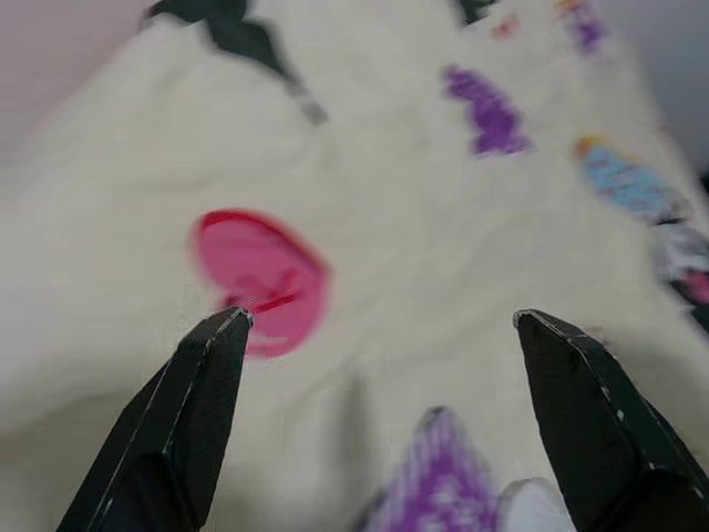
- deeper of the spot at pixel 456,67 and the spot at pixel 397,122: The spot at pixel 456,67
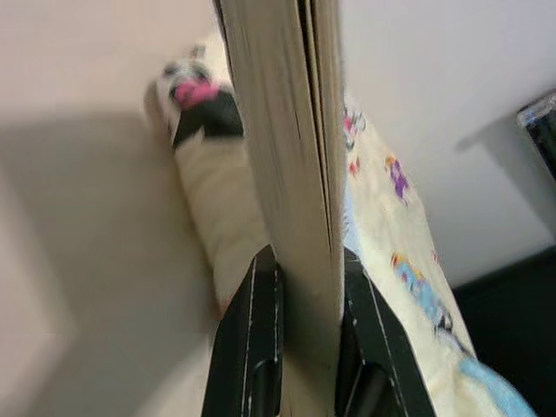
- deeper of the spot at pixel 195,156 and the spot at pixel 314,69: The spot at pixel 195,156
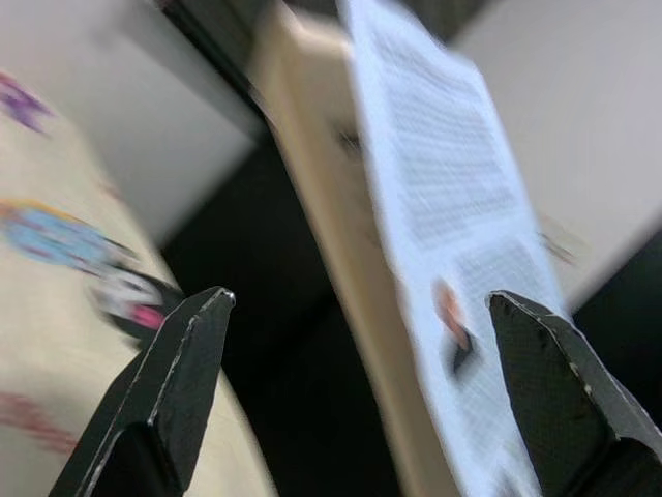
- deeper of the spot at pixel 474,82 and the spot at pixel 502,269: The spot at pixel 474,82
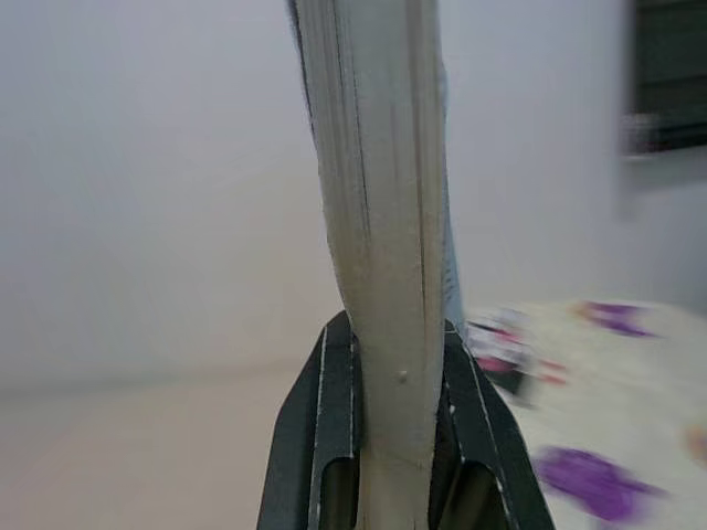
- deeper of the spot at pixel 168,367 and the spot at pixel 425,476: The spot at pixel 168,367
